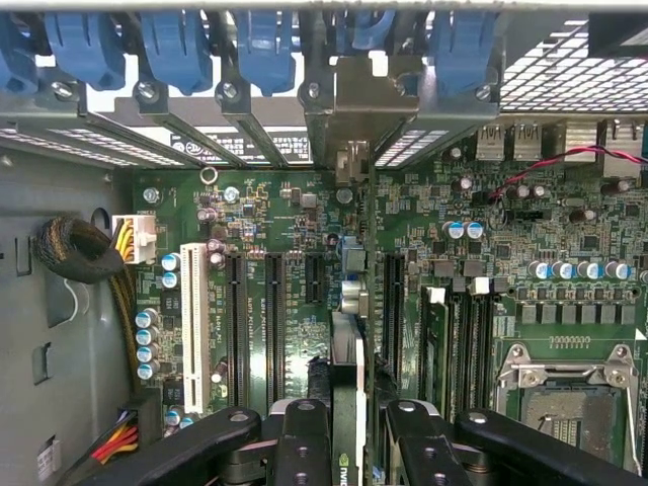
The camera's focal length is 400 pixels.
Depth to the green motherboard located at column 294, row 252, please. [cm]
21
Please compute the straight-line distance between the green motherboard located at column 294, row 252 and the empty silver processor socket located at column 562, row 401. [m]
0.16
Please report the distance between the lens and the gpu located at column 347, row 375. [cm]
13
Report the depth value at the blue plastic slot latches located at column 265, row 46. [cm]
8
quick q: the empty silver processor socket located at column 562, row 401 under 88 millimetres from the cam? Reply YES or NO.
NO
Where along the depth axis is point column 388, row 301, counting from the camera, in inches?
8
